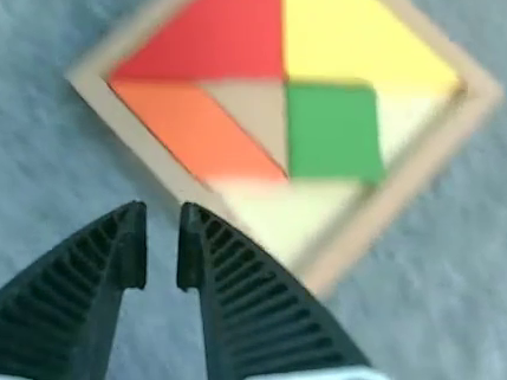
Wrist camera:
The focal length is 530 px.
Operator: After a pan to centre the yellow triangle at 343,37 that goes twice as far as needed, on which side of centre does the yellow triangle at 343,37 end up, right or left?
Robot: left
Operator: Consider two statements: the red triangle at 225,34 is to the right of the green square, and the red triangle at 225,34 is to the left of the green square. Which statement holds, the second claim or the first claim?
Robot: the second claim
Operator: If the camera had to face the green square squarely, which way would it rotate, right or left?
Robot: right
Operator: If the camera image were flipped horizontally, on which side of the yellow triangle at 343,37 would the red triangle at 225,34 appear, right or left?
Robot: right
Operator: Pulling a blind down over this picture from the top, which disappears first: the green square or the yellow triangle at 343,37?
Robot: the yellow triangle
